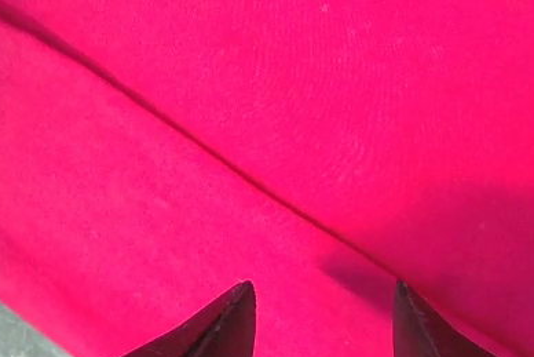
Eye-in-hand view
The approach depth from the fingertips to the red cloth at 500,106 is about 2 centimeters.
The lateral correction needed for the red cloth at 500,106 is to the right.
